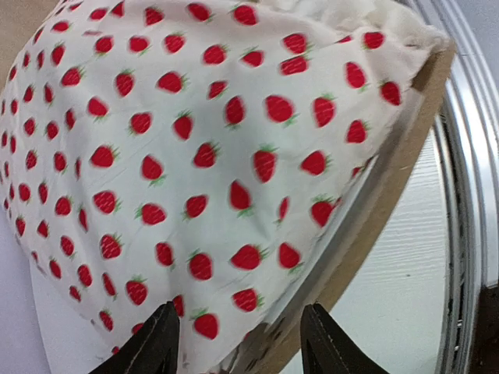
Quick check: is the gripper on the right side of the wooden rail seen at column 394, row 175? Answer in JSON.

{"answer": false}

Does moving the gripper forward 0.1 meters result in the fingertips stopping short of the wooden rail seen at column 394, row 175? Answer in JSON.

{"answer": false}

